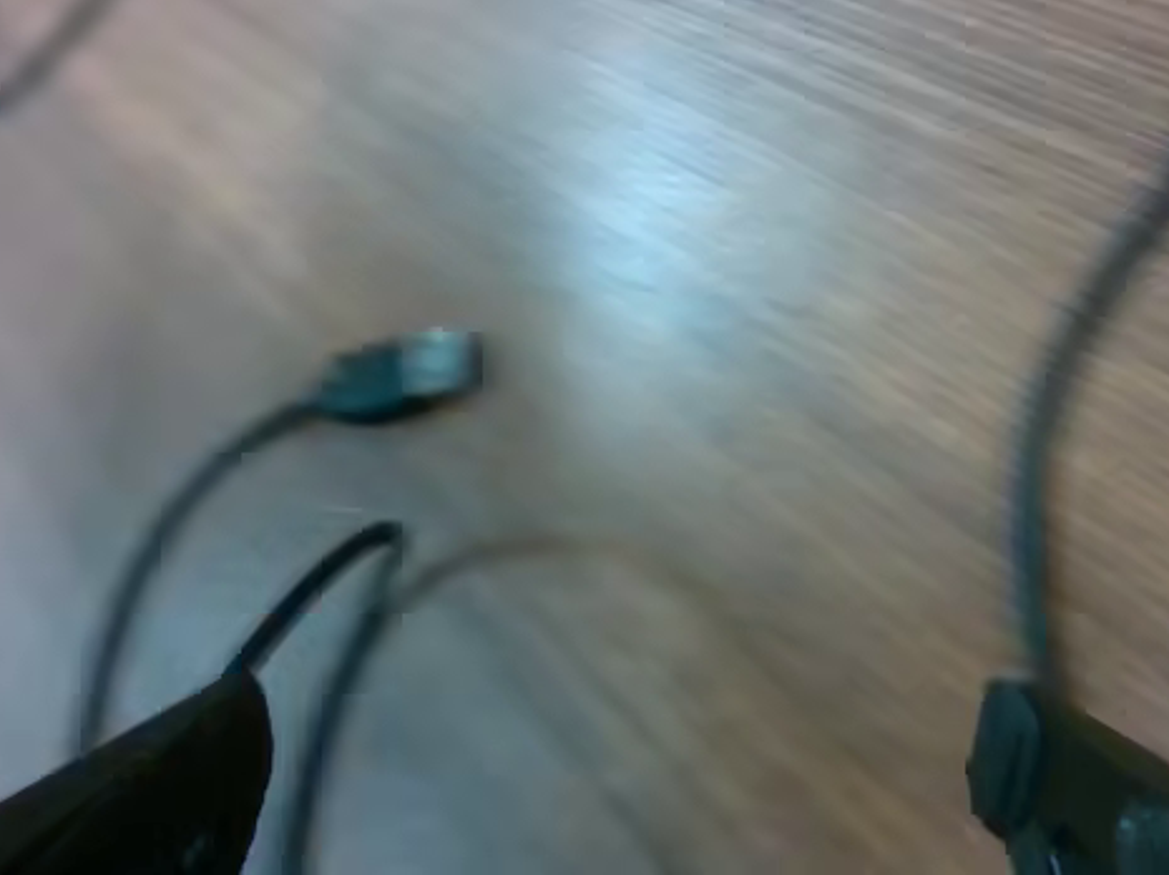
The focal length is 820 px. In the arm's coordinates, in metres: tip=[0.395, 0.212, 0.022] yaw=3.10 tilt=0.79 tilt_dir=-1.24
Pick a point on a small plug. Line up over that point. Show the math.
Small plug: pixel (411, 373)
Where the gripper would land: (709, 708)
Error right in the image ≈ -0.061 m
Error up in the image ≈ 0.062 m
Image right, in the arm's axes = (cos(yaw), sin(yaw)) = (cos(3.10), sin(3.10)) = (-0.999, 0.042)
Image up, in the arm's axes = (-sin(yaw), cos(yaw)) = (-0.042, -0.999)
Move = error right × image right + error up × image up = -0.061 × (-0.999, 0.042) + 0.062 × (-0.042, -0.999) = (0.058, -0.065) m
Goal = tip + move = (0.395, 0.212) + (0.058, -0.065) = (0.453, 0.147) m
Distance to move = √(0.058² + (-0.065)²) = 0.087 m
Already lined up (within 0.02 m)? 0.087 ≥ 0.02, so no
